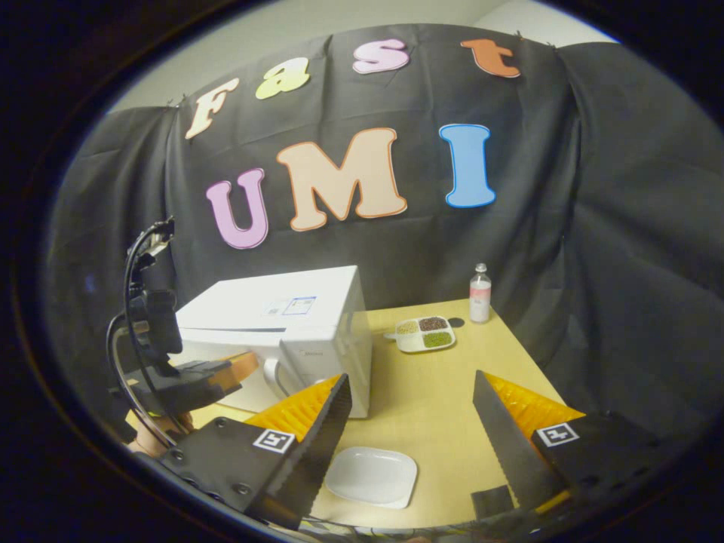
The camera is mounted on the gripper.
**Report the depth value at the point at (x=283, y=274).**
The depth is 58.1 cm.

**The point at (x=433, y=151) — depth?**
Estimated at 60.1 cm.

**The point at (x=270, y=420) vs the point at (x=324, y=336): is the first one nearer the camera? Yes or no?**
yes

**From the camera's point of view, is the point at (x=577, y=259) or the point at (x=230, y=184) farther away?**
The point at (x=230, y=184) is further away.

